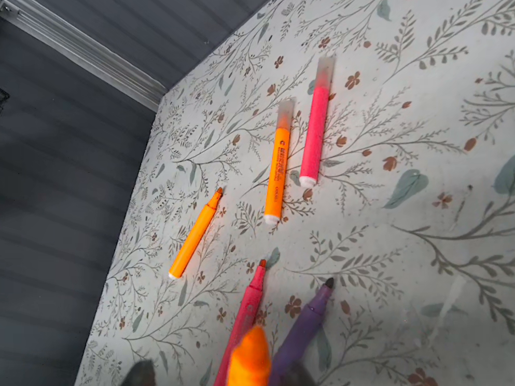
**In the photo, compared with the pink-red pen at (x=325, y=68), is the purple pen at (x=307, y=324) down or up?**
down

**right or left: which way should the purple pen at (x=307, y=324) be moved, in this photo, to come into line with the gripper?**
left

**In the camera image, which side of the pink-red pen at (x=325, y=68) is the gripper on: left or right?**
left

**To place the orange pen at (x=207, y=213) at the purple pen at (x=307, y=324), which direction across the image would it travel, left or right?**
right

